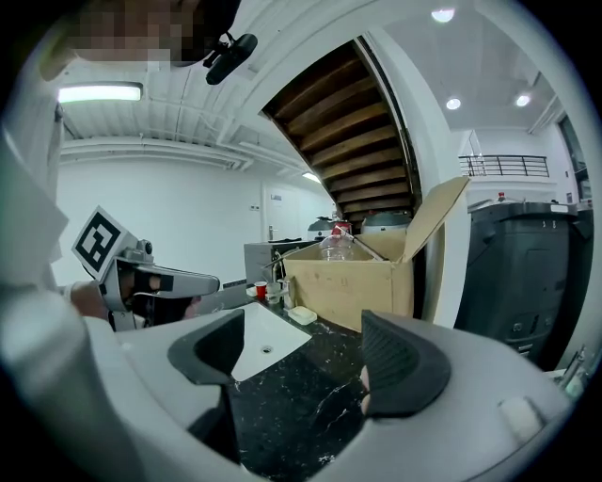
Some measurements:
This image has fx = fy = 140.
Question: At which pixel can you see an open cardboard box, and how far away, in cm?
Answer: <347, 282>, 44.9cm

